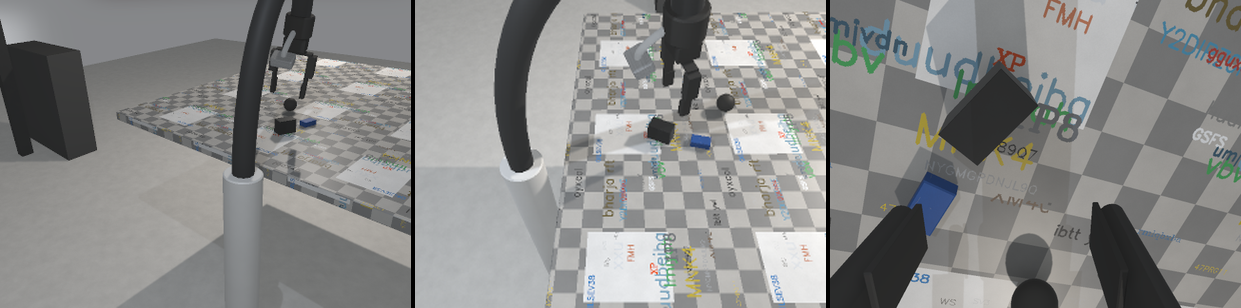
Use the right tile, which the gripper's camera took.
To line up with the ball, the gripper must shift right.
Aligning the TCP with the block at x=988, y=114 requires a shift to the left.
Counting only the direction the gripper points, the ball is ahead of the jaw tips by 9 centimetres.
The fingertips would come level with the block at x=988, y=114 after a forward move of 6 centimetres.
